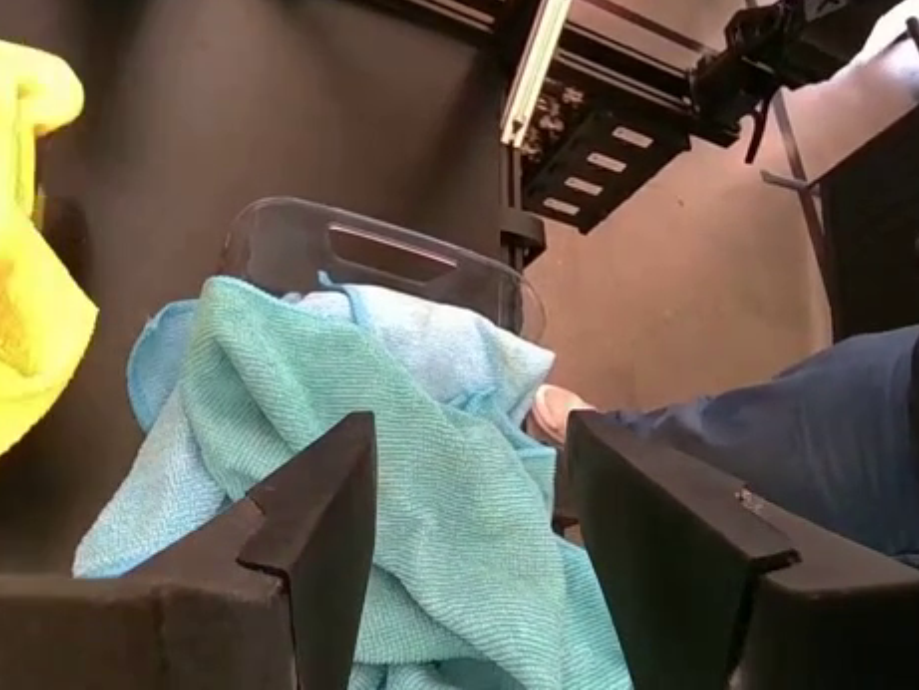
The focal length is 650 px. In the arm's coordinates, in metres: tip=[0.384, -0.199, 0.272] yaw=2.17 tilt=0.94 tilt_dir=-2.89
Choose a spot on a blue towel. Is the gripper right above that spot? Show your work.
Blue towel: at (256, 367)
Going straight down, the gripper lands at: (207, 619)
Offset right in the image ≈ -0.017 m (as if seen from straight overhead; perspective puts the point's pixel right of the landing spot)
Offset up in the image ≈ 0.067 m
Image right, in the arm's axes = (cos(yaw), sin(yaw)) = (cos(2.17), sin(2.17)) = (-0.564, 0.826)
Image up, in the arm's axes = (-sin(yaw), cos(yaw)) = (-0.826, -0.564)
Move = offset right · image right + offset up · image up = -0.017 · (-0.564, 0.826) + 0.067 · (-0.826, -0.564) = (-0.046, -0.052) m
New position = tip + move = (0.384, -0.199) + (-0.046, -0.052) = (0.338, -0.251) m
Length of the move = √((-0.046)² + (-0.052)²) = 0.069 m
Lined up (within 0.02 m)? 0.069 ≥ 0.02, so no
